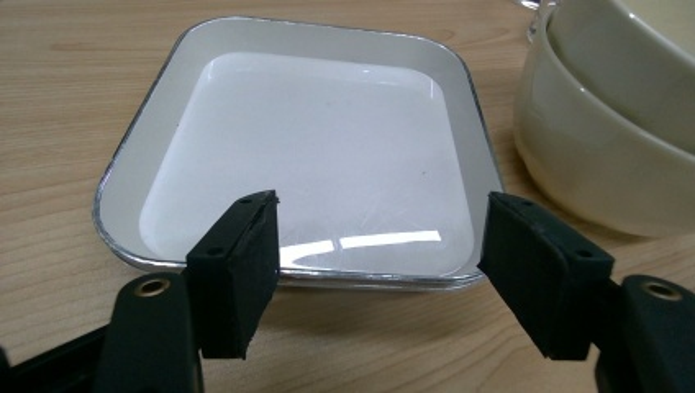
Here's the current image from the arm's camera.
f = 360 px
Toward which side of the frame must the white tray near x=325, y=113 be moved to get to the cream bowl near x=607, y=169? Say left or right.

right

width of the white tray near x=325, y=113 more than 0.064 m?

yes

